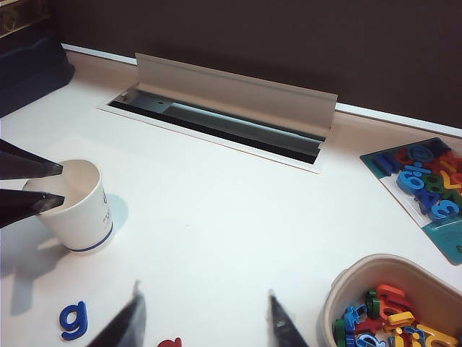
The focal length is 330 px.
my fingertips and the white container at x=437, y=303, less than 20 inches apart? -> yes
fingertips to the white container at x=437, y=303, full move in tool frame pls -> right 7.0 inches; down 6.2 inches; forward 4.7 inches
